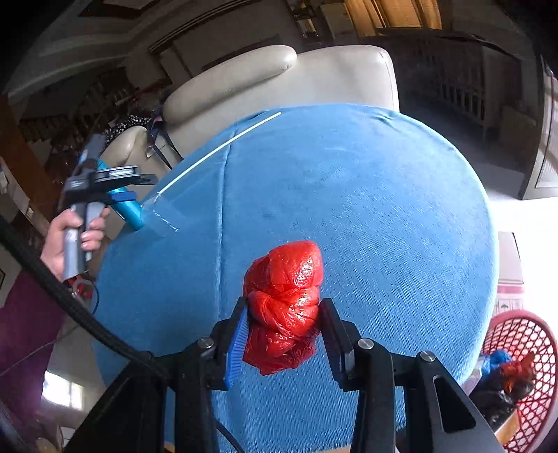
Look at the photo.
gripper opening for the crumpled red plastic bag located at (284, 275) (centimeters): 3.7
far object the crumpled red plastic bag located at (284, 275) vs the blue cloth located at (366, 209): blue cloth
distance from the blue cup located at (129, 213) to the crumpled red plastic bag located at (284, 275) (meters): 0.522
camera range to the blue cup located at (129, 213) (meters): 0.440
